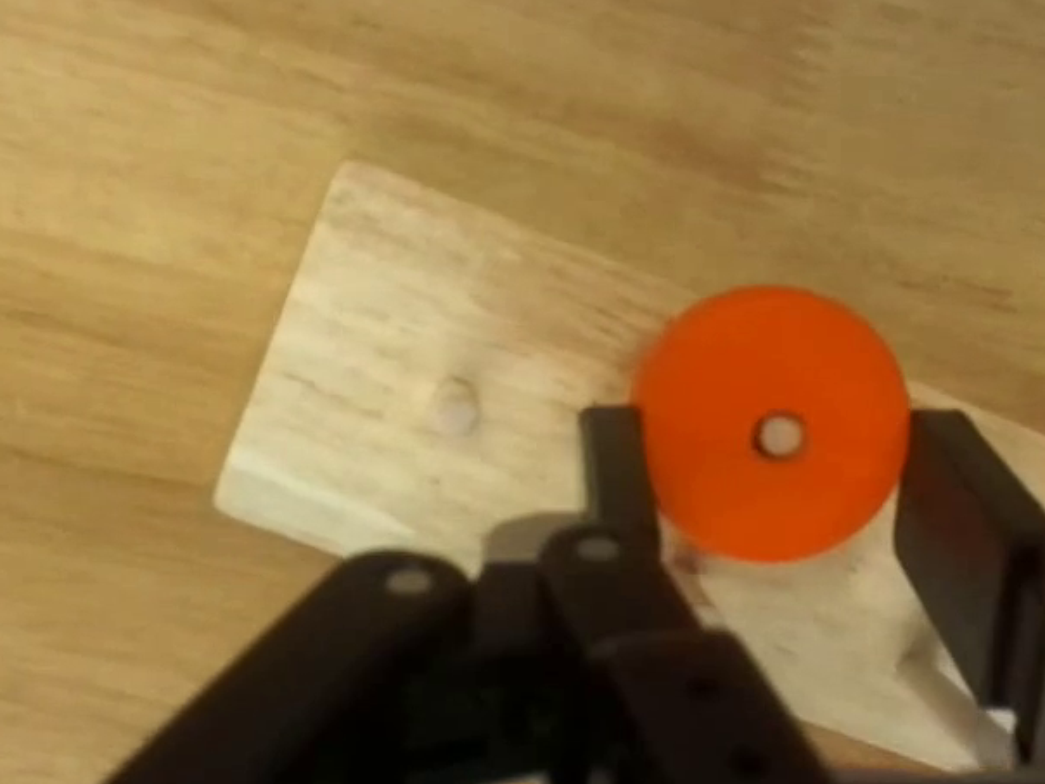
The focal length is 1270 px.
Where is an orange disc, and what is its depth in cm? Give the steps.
Location: (770, 385)
Endpoints: (745, 287), (805, 556)
Apparent size = √((805 − 745)² + (556 − 287)²) = 276 px
Actual size ≈ 3.6 cm
Depth = focal length × actual size ÷ apparent size = 1270 × 3.6 ÷ 276 = 16.6 cm
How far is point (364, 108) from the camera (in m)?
0.19
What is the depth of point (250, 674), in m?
0.10
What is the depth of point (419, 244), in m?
0.19
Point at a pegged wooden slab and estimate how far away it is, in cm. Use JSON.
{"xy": [462, 327], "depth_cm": 19.1}
